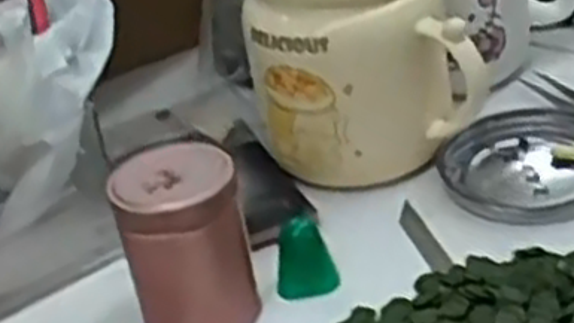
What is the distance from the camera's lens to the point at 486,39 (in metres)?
0.523

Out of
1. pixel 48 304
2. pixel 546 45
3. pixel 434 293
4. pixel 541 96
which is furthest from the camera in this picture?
pixel 546 45

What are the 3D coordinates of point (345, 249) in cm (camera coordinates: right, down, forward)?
(2.3, 3.6, 44.8)

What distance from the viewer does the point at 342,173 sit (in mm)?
477

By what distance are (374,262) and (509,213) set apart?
60 mm

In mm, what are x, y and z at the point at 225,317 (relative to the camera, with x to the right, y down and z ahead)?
(-22, 58, 411)

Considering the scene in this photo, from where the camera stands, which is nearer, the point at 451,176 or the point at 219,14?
the point at 451,176

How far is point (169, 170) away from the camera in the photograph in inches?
15.72

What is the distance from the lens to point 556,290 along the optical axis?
1.281ft

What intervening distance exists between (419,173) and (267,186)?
0.218 feet

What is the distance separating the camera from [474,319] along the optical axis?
1.290 ft

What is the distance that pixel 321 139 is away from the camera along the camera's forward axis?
18.43 inches

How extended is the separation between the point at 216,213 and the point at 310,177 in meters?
0.096

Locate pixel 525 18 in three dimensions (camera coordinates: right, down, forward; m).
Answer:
(0.121, -0.073, 0.561)

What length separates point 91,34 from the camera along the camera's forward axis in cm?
47.0

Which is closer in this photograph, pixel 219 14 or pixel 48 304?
pixel 48 304

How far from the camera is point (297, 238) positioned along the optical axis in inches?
16.62

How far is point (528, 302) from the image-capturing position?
15.34 inches

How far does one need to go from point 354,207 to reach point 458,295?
8.2 centimetres

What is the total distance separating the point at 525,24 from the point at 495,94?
0.051 metres

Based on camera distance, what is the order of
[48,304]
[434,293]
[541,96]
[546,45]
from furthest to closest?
1. [546,45]
2. [541,96]
3. [48,304]
4. [434,293]

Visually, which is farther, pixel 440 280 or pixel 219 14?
pixel 219 14

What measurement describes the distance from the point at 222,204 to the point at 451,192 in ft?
0.373
